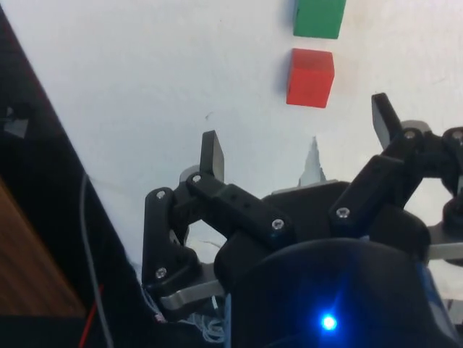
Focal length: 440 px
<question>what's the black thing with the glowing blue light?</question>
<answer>it's a robot gripper.</answer>
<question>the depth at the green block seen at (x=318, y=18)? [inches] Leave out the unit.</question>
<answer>18.1</answer>
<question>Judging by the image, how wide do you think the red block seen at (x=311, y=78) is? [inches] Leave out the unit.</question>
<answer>2.0</answer>
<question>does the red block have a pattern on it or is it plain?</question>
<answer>it's plain red with no pattern on it.</answer>
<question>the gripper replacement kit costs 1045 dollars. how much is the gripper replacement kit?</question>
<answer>the gripper replacement kit costs 1045 dollars.</answer>
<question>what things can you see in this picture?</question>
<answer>two blocks, a robot gripper, a white surface and some cables</answer>
